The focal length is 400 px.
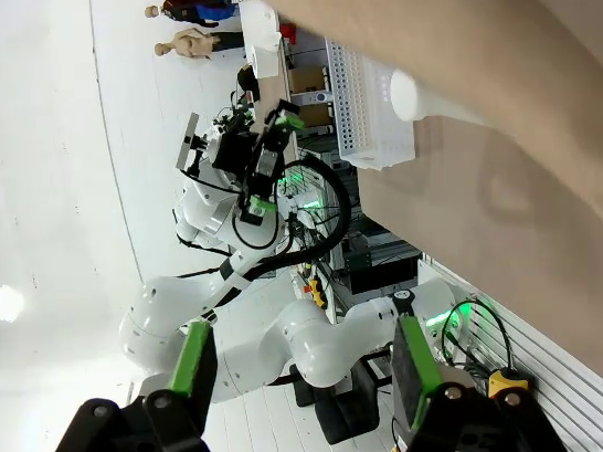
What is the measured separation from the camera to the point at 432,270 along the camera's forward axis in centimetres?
94.8

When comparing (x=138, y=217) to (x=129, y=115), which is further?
(x=138, y=217)

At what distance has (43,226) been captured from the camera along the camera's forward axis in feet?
12.338

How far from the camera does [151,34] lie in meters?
3.612

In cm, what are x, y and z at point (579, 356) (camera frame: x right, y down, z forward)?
(32.1, 14.9, 36.5)

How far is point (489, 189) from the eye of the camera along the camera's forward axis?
50.1 cm

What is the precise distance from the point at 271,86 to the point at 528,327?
5.227 feet

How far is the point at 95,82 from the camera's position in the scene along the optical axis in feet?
11.679

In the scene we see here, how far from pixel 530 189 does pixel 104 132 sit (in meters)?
4.147

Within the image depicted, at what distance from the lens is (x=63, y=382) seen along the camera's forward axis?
3286 millimetres

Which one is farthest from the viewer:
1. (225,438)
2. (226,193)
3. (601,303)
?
(225,438)

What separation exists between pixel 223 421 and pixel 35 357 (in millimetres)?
2428

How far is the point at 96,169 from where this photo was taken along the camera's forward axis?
3.801 meters

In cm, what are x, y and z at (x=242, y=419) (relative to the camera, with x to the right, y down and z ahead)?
(-47.2, 157.1, 295.9)

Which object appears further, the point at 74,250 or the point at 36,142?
the point at 74,250

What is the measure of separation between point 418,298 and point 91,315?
4376 millimetres

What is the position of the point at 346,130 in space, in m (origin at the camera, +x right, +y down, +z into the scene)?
(0.097, -0.204, 0.840)

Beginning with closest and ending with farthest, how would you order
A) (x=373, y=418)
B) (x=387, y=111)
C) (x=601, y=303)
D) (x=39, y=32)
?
(x=601, y=303)
(x=387, y=111)
(x=373, y=418)
(x=39, y=32)

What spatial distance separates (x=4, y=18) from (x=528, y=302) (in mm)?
4945

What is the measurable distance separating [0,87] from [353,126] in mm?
4286

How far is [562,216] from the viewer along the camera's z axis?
377mm

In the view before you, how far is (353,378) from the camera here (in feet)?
8.563

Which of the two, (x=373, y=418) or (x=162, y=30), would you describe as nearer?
(x=373, y=418)
